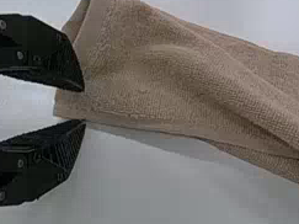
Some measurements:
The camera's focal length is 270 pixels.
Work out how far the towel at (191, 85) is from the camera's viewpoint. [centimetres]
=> Looks like 21.4 centimetres.
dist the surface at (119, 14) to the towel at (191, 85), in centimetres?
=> ~8.8 centimetres
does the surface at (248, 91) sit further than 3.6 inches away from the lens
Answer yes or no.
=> yes
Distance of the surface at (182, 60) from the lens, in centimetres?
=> Roughly 21.5 centimetres from the viewpoint.
